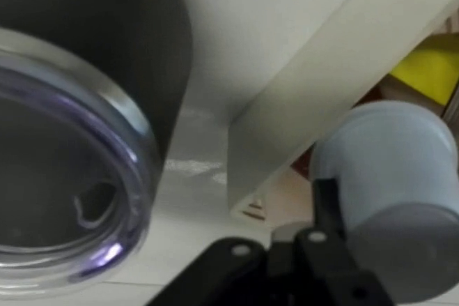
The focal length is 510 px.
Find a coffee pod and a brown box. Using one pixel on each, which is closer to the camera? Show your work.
Coffee pod: at (396, 176), depth ≈ 14.6 cm
Brown box: at (333, 71), depth ≈ 21.4 cm
Compare the depths: 14.6 < 21.4
Answer: coffee pod
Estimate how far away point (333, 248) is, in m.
0.121
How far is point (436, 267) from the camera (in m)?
0.145
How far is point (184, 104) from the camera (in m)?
0.259
